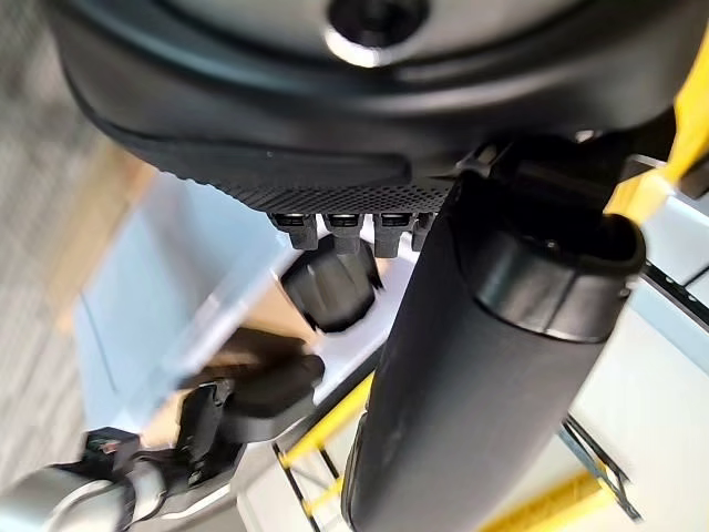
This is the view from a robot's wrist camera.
Which of the point at (186, 426) and the point at (540, 436) is at the front, depth-wise?

The point at (540, 436).

Next, the distance between the point at (299, 329) and the point at (57, 98). Report lengths in millimeters.

516 mm.

How far is the point at (57, 98) beyond the point at (444, 278) as seen from the camera in millimeters?

439 mm.

Am I right that the point at (299, 329) is closer to the camera than the point at (11, 391), or not?

Yep.

Can you tell how far the point at (421, 269) is from the camera in millimeters?

68 mm.

What is the Euclidean distance between the point at (540, 436) and the point at (444, 278) in millimeters?

41 mm.

distance from the point at (421, 269) to the point at (186, 426) in millimeters?

392 mm.

